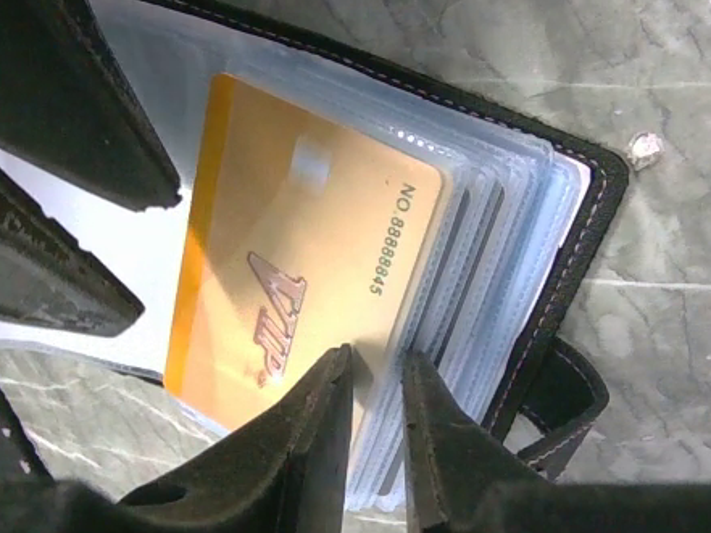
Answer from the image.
> Does reaching the gold-tan credit card mean moving the hand left or right?
1) left
2) right
1) left
> What is the projected distance from the fingertips to the gold-tan credit card along the approach direction?
21 mm
